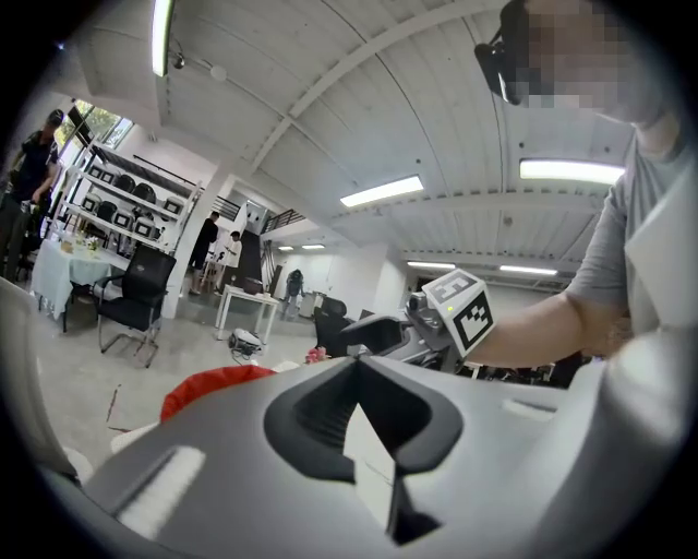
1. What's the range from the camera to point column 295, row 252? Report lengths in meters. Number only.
6.16
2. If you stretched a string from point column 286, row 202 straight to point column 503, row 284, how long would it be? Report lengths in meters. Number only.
5.91
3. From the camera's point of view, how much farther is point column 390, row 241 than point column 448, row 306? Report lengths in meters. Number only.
4.05
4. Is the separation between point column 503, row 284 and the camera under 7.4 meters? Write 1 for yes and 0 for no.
1
